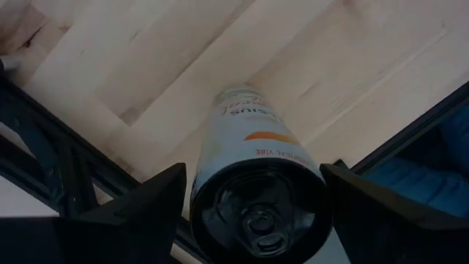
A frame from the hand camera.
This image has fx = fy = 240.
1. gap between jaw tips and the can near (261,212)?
23 mm
